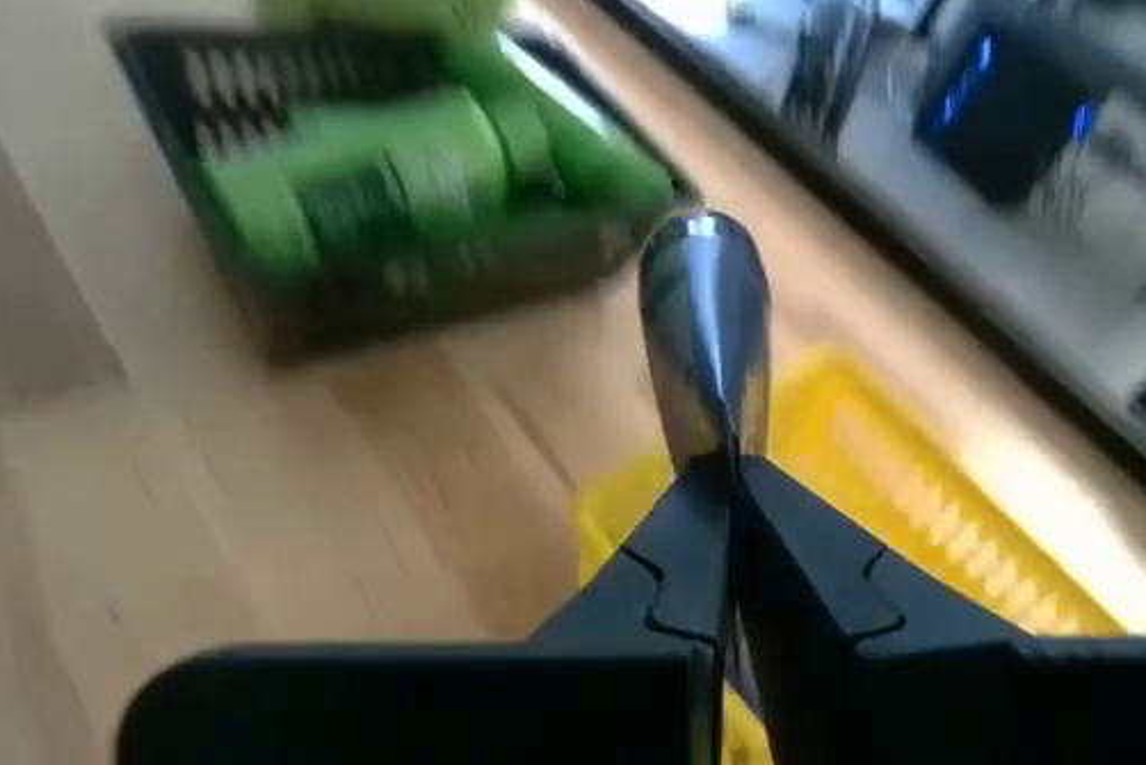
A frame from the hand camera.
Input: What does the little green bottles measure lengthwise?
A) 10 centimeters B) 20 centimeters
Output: A
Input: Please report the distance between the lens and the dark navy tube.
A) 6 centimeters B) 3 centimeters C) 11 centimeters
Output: C
